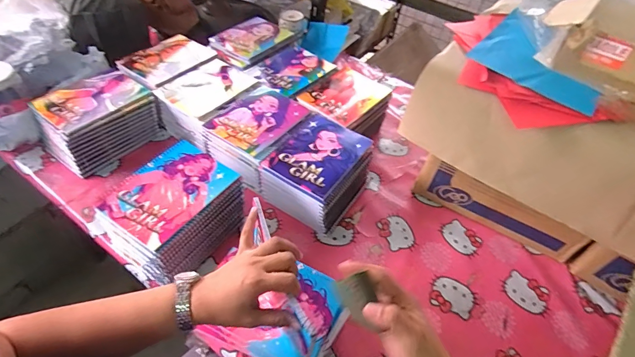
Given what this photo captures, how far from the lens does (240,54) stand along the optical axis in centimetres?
97.4

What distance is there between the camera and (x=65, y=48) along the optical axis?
2.829ft

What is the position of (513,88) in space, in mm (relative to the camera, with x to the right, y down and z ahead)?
(319, -147, 592)

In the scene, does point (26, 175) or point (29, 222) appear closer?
point (26, 175)

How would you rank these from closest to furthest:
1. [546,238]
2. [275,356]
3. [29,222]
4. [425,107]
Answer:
[275,356], [425,107], [546,238], [29,222]

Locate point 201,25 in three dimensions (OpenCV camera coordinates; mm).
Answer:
(-369, -487, 1163)

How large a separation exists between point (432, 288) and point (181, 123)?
0.64 m

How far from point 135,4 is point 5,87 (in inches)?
16.02

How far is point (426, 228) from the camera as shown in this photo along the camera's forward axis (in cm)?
78.8

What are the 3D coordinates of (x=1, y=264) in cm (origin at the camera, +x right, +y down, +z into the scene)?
(-95.6, 26.1, 110.5)

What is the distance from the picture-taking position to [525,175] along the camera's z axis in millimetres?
598

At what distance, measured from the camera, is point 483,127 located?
60.8 centimetres

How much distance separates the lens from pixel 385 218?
31.08 inches

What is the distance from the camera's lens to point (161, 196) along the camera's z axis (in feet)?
2.02

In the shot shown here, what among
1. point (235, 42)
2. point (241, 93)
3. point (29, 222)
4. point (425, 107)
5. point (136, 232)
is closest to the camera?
point (136, 232)

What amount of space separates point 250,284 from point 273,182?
1.109ft

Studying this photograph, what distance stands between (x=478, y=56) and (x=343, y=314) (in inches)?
19.57

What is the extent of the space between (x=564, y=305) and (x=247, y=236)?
622 mm

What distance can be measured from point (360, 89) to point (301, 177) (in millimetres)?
315

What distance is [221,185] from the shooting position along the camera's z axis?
2.115 feet

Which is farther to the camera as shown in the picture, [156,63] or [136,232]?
[156,63]

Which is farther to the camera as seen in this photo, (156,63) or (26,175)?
(156,63)

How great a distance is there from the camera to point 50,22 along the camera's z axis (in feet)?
2.88
